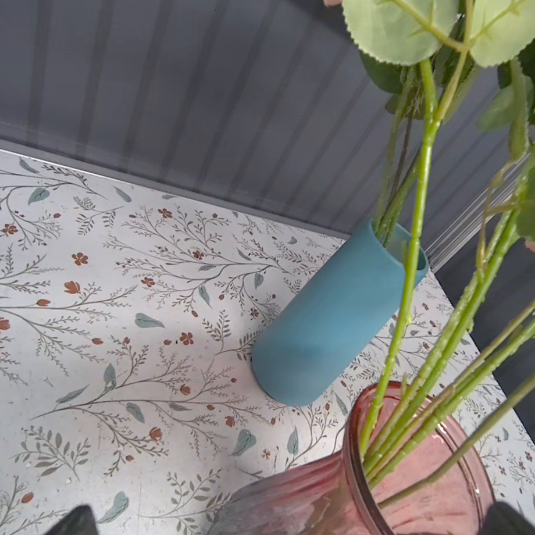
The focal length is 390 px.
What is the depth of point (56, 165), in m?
0.496
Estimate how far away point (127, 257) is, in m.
0.468
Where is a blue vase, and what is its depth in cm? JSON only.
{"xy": [349, 300], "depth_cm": 35.9}
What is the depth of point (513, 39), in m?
0.158
